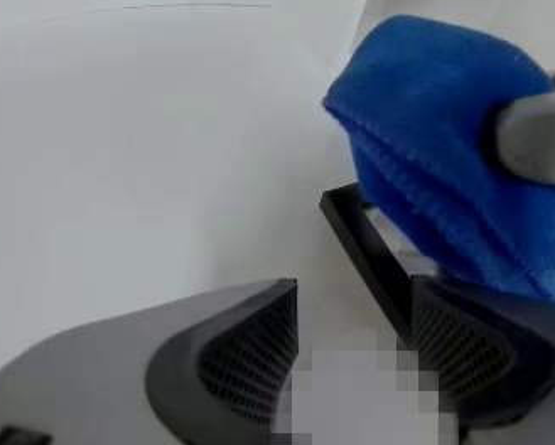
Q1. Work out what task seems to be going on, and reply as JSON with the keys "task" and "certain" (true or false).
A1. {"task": "handling a cloth near a dark-edged object, perhaps to wipe or move it", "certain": false}

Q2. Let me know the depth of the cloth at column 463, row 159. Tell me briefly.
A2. The cloth at column 463, row 159 is at a depth of 0.057 m.

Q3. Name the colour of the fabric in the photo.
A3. The fabric is blue.

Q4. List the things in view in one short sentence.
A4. In view are two gripper fingers with textured pads, a folded cloth, a rounded grey object against the cloth, a dark straight-edged object and a pale surface.

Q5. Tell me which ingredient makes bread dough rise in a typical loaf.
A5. Yeast

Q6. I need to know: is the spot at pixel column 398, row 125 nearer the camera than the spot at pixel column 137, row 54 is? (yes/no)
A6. yes

